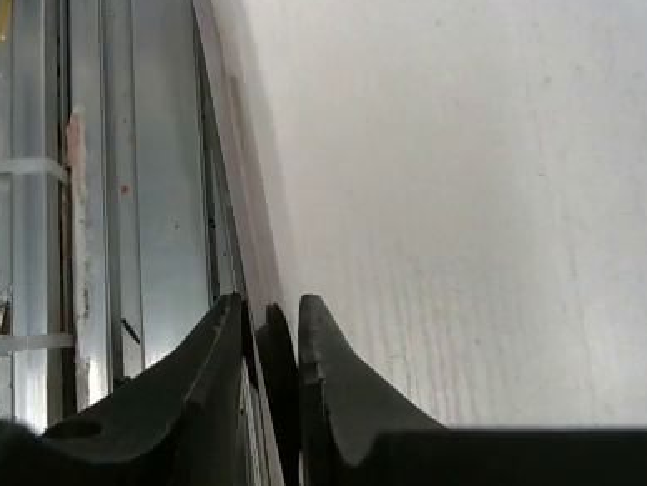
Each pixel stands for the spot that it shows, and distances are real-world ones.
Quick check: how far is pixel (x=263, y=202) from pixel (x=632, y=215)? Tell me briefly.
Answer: Around 106 mm, point to point.
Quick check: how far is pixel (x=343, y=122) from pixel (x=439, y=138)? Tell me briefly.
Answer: Around 28 mm, point to point.
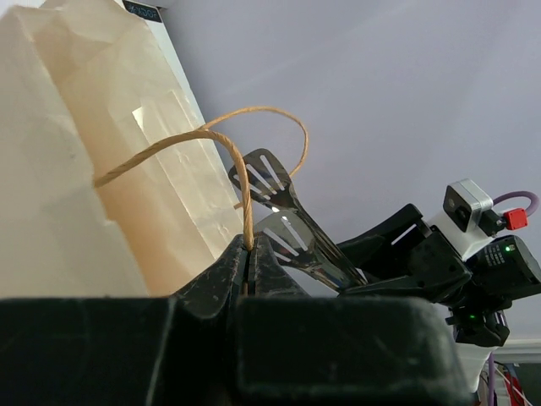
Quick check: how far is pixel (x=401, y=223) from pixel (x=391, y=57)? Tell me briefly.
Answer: Around 453 mm, point to point.
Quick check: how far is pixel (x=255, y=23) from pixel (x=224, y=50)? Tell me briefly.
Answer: Around 99 mm, point to point.
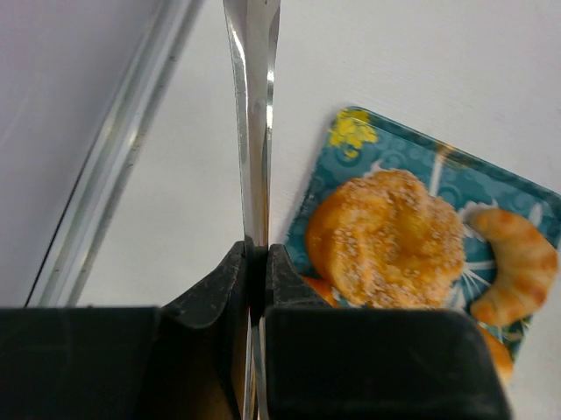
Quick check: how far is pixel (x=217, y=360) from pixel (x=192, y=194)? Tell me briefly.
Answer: Around 295 mm, point to point.
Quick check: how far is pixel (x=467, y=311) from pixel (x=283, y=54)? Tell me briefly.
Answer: Around 324 mm, point to point.
